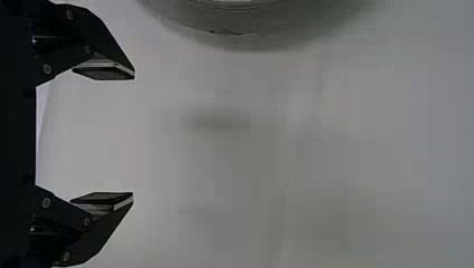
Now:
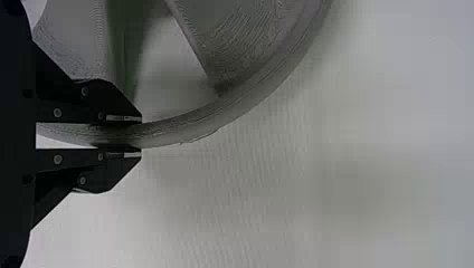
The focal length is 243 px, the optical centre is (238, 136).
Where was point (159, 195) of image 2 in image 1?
[183, 74]
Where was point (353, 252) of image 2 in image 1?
[326, 162]
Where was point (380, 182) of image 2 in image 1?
[365, 111]
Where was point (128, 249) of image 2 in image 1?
[146, 110]
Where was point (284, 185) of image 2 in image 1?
[285, 92]
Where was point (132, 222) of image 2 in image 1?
[156, 90]
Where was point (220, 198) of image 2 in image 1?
[231, 88]
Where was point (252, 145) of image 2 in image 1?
[268, 53]
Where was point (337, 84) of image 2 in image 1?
[352, 21]
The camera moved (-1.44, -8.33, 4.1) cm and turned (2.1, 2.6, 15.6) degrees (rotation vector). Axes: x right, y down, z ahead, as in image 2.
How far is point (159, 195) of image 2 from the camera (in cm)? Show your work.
In image 1: (183, 74)
Lens distortion: small
Corrected for the turn = (183, 74) rotated by (-2.1, -2.6, -15.6) degrees = (158, 101)
Shift in y = 101 - 195 = -94 px
Pixels from centre = 101 - 136 = -35 px
Depth = (focal length * move down - pixels from centre * move ahead) / shift = (243 * (-8.33) - (-35) * 4.1) / (-94) = (-2024.19 - (-143.5)) / (-94) = -1880.69 / (-94) = 20.0 cm
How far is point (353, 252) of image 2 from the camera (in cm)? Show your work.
In image 1: (326, 162)
Lens distortion: small
Corrected for the turn = (326, 162) rotated by (-2.1, -2.6, -15.6) degrees = (319, 148)
Shift in y = 148 - 252 = -104 px
Pixels from centre = 148 - 136 = 12 px
Depth = (focal length * move down - pixels from centre * move ahead) / shift = (243 * (-8.33) - 12 * 4.1) / (-104) = (-2024.19 - 49.2) / (-104) = -2073.39 / (-104) = 19.9 cm
